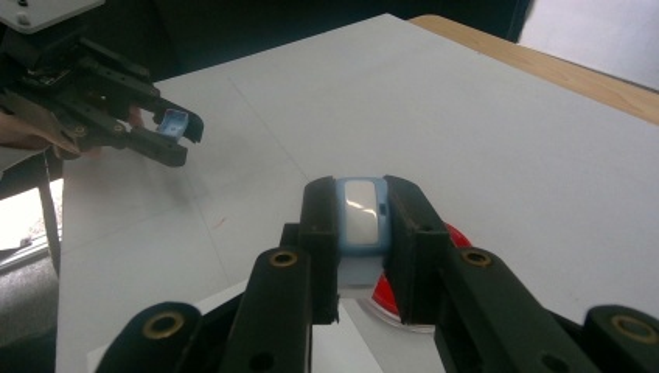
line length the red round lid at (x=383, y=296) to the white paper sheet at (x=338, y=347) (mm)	39
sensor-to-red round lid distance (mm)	199
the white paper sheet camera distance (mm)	194
